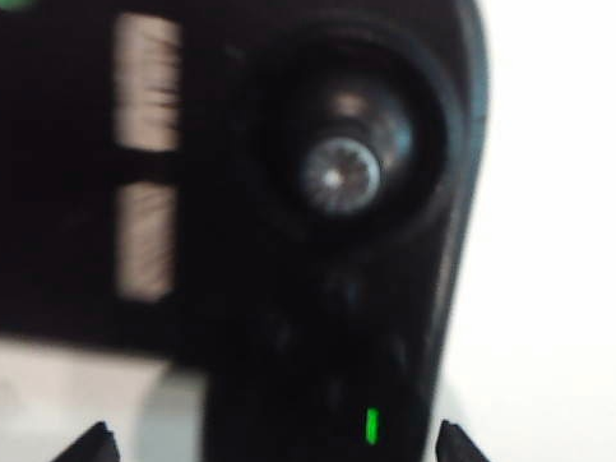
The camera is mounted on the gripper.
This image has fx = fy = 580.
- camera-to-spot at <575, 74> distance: 0.112 meters
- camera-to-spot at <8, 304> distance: 0.108 meters
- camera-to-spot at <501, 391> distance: 0.139 meters
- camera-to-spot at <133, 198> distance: 0.098 meters
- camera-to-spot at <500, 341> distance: 0.135 meters
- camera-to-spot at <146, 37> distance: 0.089 meters
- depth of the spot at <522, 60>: 0.112 meters
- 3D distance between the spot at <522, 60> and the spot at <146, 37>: 0.071 meters
